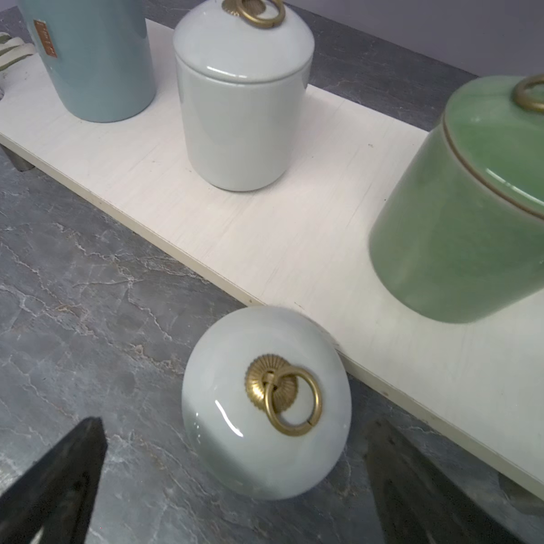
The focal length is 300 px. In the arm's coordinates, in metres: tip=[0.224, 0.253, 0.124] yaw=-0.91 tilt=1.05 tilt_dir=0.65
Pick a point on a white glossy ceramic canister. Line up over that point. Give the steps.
White glossy ceramic canister: at (218, 452)
Going straight down, the gripper lands at: (231, 447)
Error right in the image ≈ -0.005 m
Error up in the image ≈ -0.001 m
Image right, in the arm's axes = (cos(yaw), sin(yaw)) = (cos(-0.91), sin(-0.91)) = (0.614, -0.790)
Image up, in the arm's axes = (-sin(yaw), cos(yaw)) = (0.790, 0.614)
Move = error right × image right + error up × image up = -0.005 × (0.614, -0.790) + (-0.001) × (0.790, 0.614) = (-0.004, 0.003) m
Goal = tip + move = (0.224, 0.253) + (-0.004, 0.003) = (0.220, 0.256) m
Distance to move = √((-0.004)² + 0.003²) = 0.005 m
Lined up already (within 0.02 m)? 0.005 < 0.02, so yes
